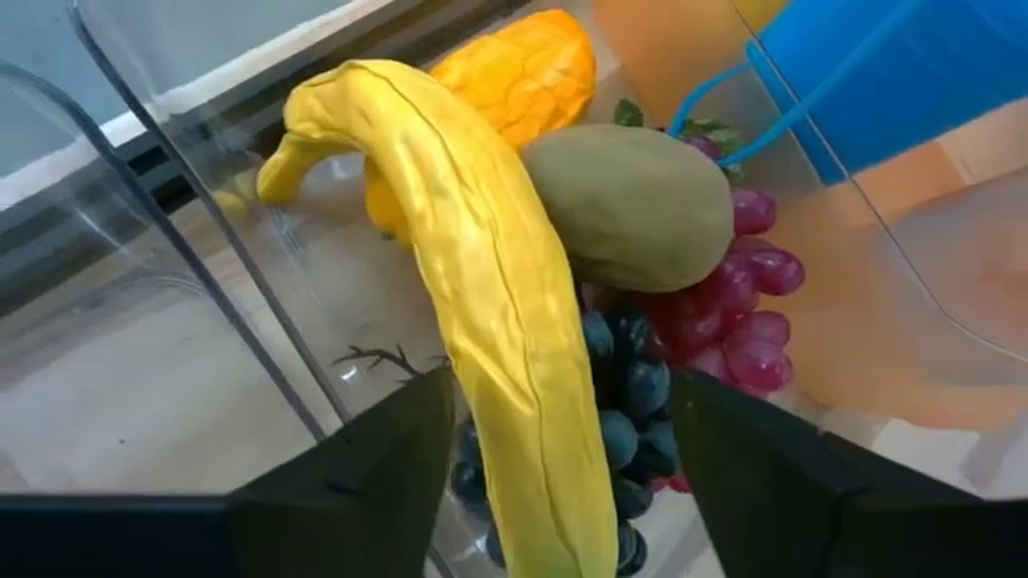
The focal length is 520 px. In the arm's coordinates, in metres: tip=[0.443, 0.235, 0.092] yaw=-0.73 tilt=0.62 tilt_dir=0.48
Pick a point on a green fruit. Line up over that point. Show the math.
Green fruit: pixel (625, 209)
Where the gripper would land: (561, 385)
Gap right in the image: about 0.026 m
Gap up in the image: about 0.050 m
Image right, in the arm's axes = (cos(yaw), sin(yaw)) = (cos(-0.73), sin(-0.73)) = (0.745, -0.667)
Image up, in the arm's axes = (-sin(yaw), cos(yaw)) = (0.667, 0.745)
Move = gap right * image right + gap up * image up = 0.026 * (0.745, -0.667) + 0.050 * (0.667, 0.745) = (0.053, 0.020) m
New position = tip + move = (0.443, 0.235) + (0.053, 0.020) = (0.496, 0.255) m
Length of the move = sqrt(0.053^2 + 0.020^2) = 0.057 m
Lined up before moving (within 0.02 m)? 0.057 >= 0.02, so no
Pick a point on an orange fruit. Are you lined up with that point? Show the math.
Orange fruit: pixel (500, 81)
Where the gripper would land: (561, 385)
Gap right in the image: about -0.004 m
Gap up in the image: about 0.105 m
Image right, in the arm's axes = (cos(yaw), sin(yaw)) = (cos(-0.73), sin(-0.73)) = (0.745, -0.667)
Image up, in the arm's axes = (-sin(yaw), cos(yaw)) = (0.667, 0.745)
Move = gap right * image right + gap up * image up = -0.004 * (0.745, -0.667) + 0.105 * (0.667, 0.745) = (0.067, 0.081) m
New position = tip + move = (0.443, 0.235) + (0.067, 0.081) = (0.510, 0.316) m
Length of the move = sqrt(0.067^2 + 0.081^2) = 0.105 m
Lined up (within 0.02 m)? 0.105 >= 0.02, so no
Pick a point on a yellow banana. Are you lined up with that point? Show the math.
Yellow banana: pixel (500, 305)
Where the gripper would land: (561, 385)
Gap right in the image: about -0.013 m
Gap up in the image: about 0.016 m
Image right, in the arm's axes = (cos(yaw), sin(yaw)) = (cos(-0.73), sin(-0.73)) = (0.745, -0.667)
Image up, in the arm's axes = (-sin(yaw), cos(yaw)) = (0.667, 0.745)
Move = gap right * image right + gap up * image up = -0.013 * (0.745, -0.667) + 0.016 * (0.667, 0.745) = (0.001, 0.021) m
New position = tip + move = (0.443, 0.235) + (0.001, 0.021) = (0.444, 0.256) m
Length of the move = sqrt(0.001^2 + 0.021^2) = 0.021 m
Lined up (within 0.02 m)? 0.021 >= 0.02, so no
